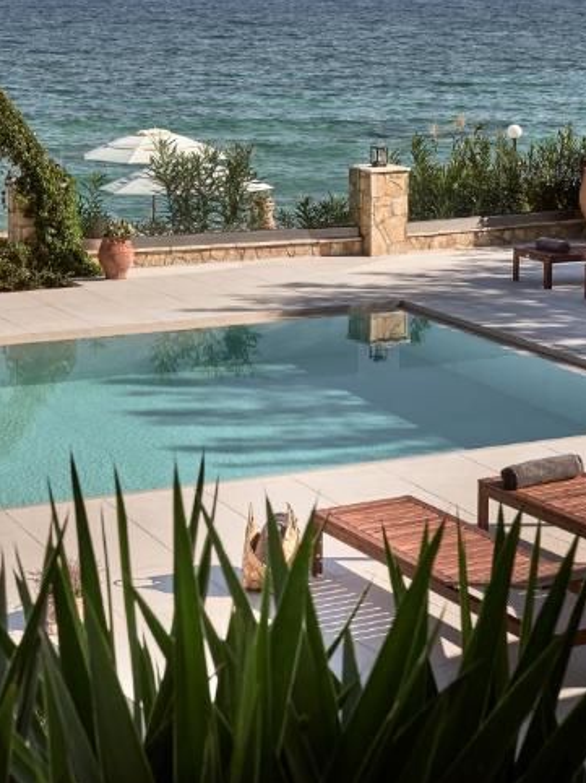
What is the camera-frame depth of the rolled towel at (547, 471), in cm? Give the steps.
Edge pixels: (499, 478), (582, 463)
Actual size across the line of sight ≈ 40.0 cm
Apparent size = √((582 - 499)² + (478 - 463)²) = 84 px
Focal length ≈ 1570 px
Distance = focal length × actual size / apparent size = 1570 × 40.0 / 84 = 747.6 cm
